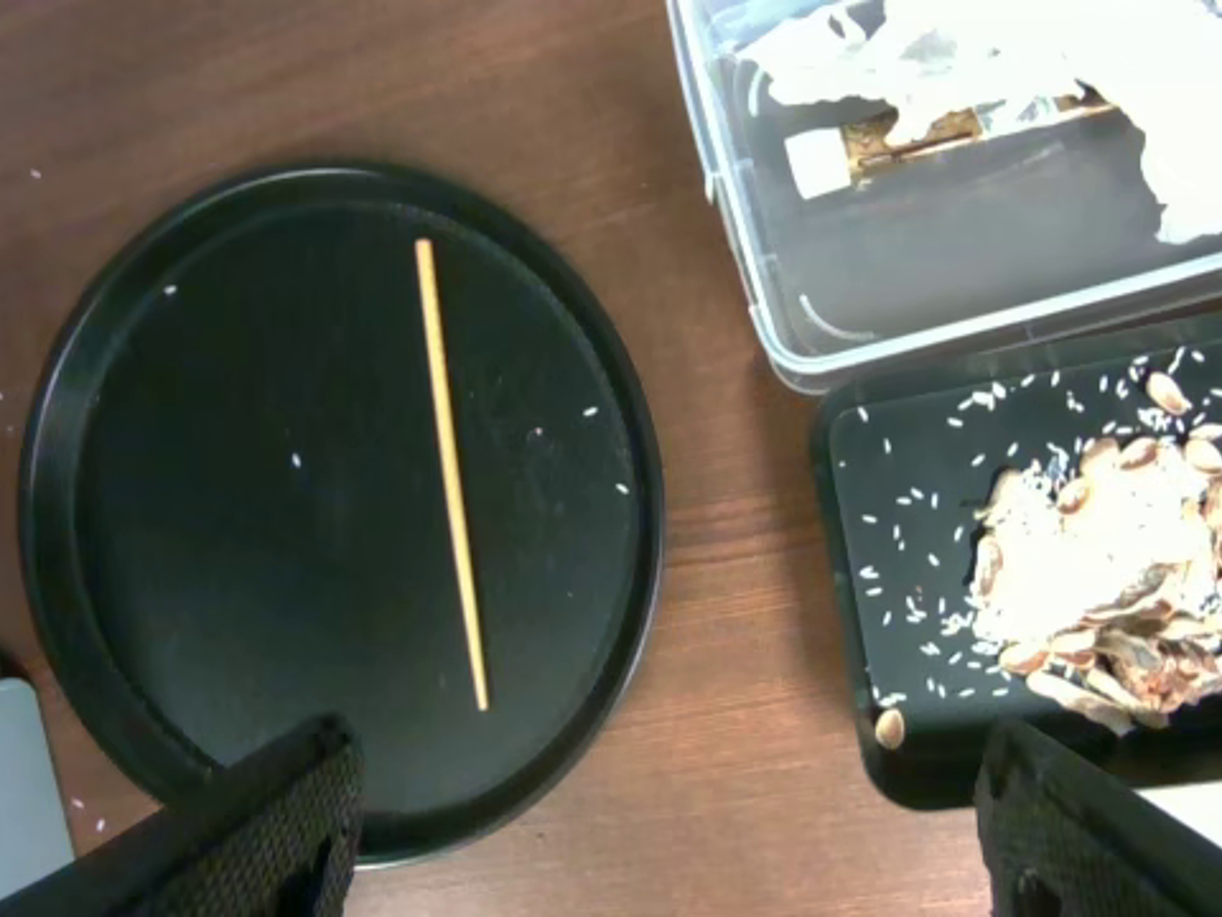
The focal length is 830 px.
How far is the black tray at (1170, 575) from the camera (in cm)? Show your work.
Actual span: about 19.5 cm
Edges: (1144, 326), (1192, 780)
Apparent span = sqrt((1192 - 1144)^2 + (780 - 326)^2) = 457 px
Depth = focal length * actual span / apparent span = 830 * 19.5 / 457 = 35.4 cm
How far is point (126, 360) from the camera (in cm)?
46.1
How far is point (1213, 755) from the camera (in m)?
0.350
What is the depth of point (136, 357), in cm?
46.0
